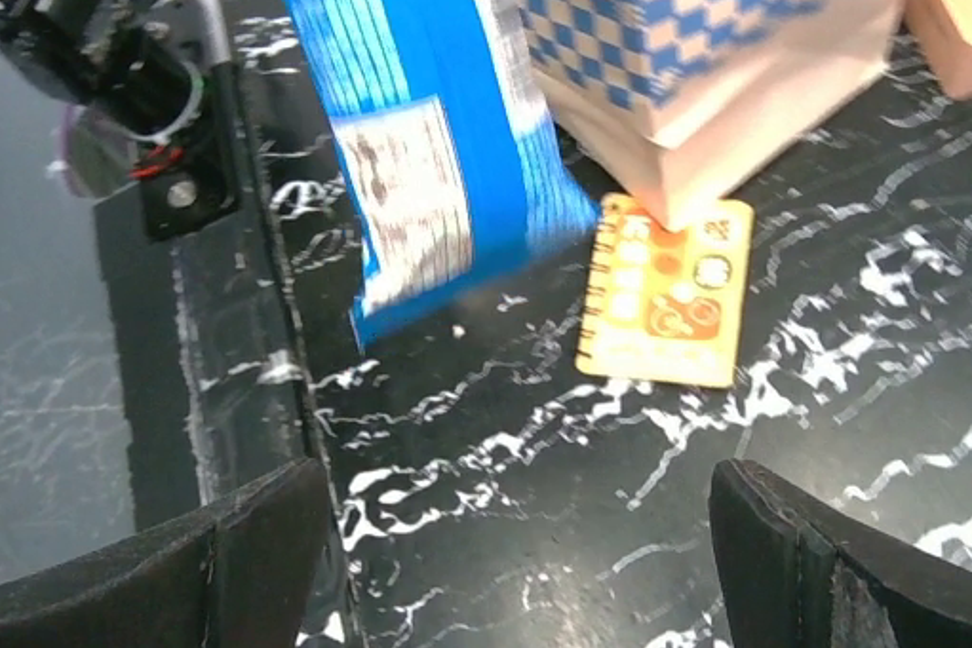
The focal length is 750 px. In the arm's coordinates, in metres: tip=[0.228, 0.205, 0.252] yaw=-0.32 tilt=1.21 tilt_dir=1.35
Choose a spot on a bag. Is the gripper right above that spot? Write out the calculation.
Bag: at (693, 48)
Going straight down, the gripper lands at: (656, 568)
Offset right in the image: about 0.039 m
Offset up in the image: about 0.182 m
Image right, in the arm's axes = (cos(yaw), sin(yaw)) = (cos(-0.32), sin(-0.32)) = (0.949, -0.315)
Image up, in the arm's axes = (-sin(yaw), cos(yaw)) = (0.315, 0.949)
Move = offset right * image right + offset up * image up = 0.039 * (0.949, -0.315) + 0.182 * (0.315, 0.949) = (0.094, 0.160) m
Goal = tip + move = (0.228, 0.205) + (0.094, 0.160) = (0.322, 0.365) m
Distance to move = sqrt(0.094^2 + 0.160^2) = 0.186 m
Lined up (within 0.02 m)? 0.186 >= 0.02, so no
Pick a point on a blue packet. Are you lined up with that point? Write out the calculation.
Blue packet: at (404, 12)
Going straight down, the gripper lands at: (656, 568)
Offset right in the image: about -0.006 m
Offset up in the image: about 0.070 m
Image right, in the arm's axes = (cos(yaw), sin(yaw)) = (cos(-0.32), sin(-0.32)) = (0.949, -0.315)
Image up, in the arm's axes = (-sin(yaw), cos(yaw)) = (0.315, 0.949)
Move = offset right * image right + offset up * image up = -0.006 * (0.949, -0.315) + 0.070 * (0.315, 0.949) = (0.016, 0.068) m
Goal = tip + move = (0.228, 0.205) + (0.016, 0.068) = (0.244, 0.273) m
Distance to move = sqrt(0.016^2 + 0.068^2) = 0.070 m
Lined up (within 0.02 m)? 0.070 >= 0.02, so no
